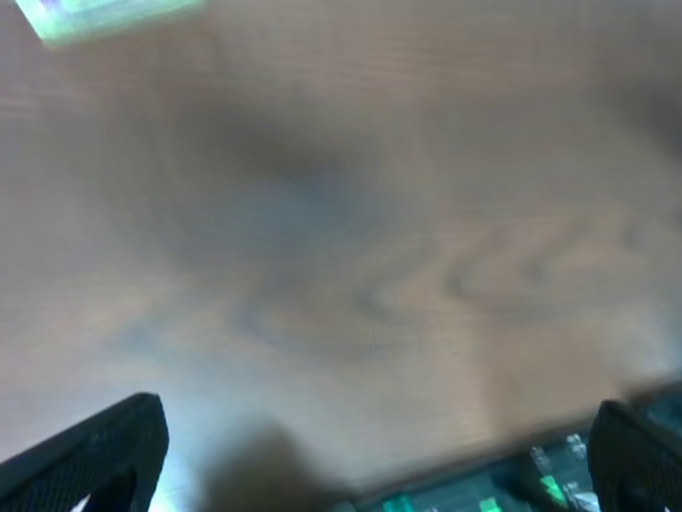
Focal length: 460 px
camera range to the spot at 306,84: 48.9 cm
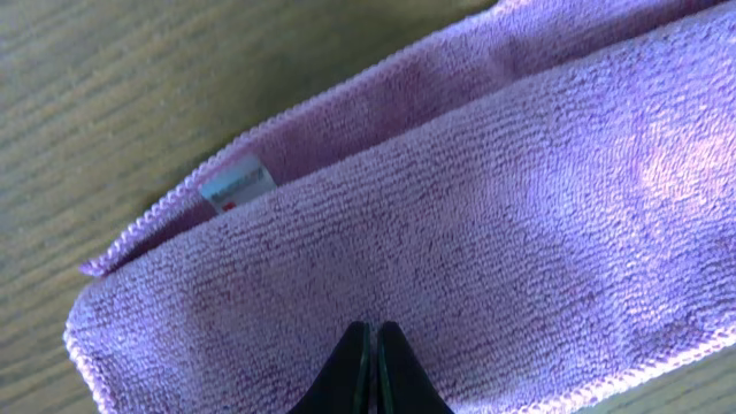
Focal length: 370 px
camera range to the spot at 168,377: 9.7 cm
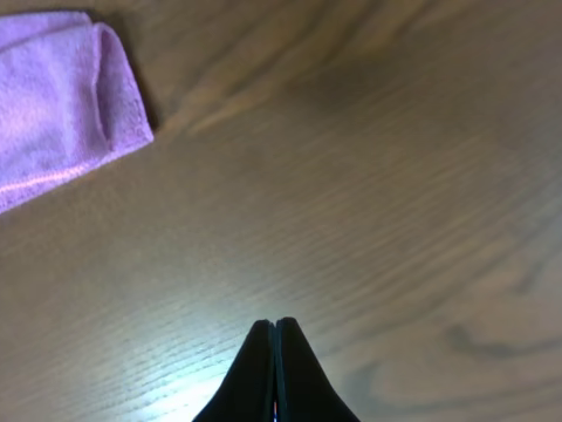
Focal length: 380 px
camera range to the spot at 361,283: 24.1 cm
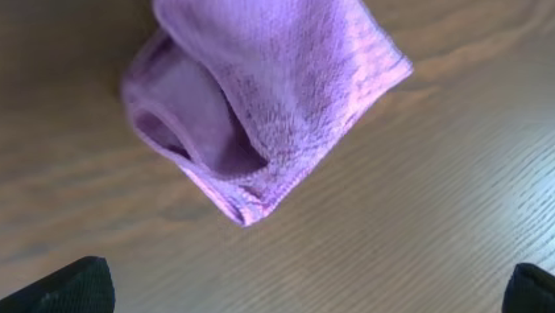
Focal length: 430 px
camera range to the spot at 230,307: 23.0 cm
